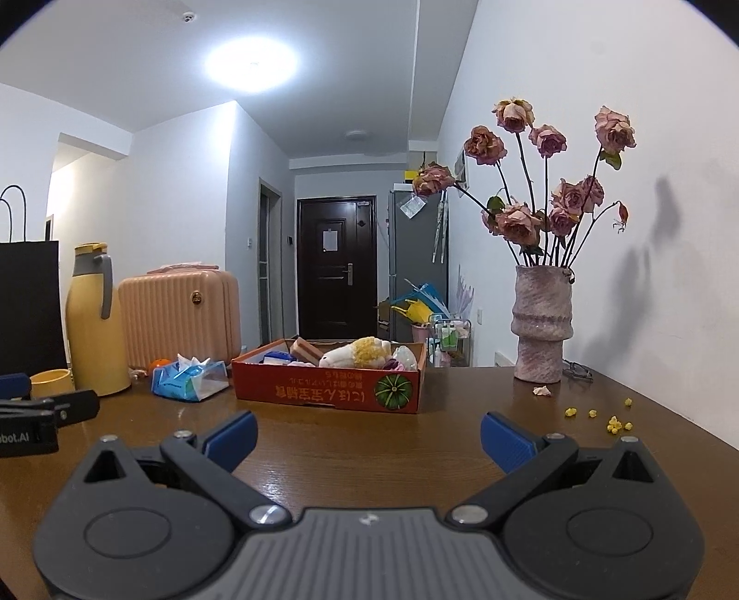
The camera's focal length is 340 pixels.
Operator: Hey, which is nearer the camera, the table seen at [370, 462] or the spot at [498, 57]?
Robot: The table seen at [370, 462].
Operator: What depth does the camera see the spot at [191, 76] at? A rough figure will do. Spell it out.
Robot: One hundred ninety-six centimetres.
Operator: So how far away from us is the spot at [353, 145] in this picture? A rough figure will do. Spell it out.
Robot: Four hundred centimetres.
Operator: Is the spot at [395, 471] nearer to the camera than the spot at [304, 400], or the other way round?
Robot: The spot at [395, 471].
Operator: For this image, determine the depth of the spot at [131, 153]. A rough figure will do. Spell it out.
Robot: Two hundred sixty-three centimetres.
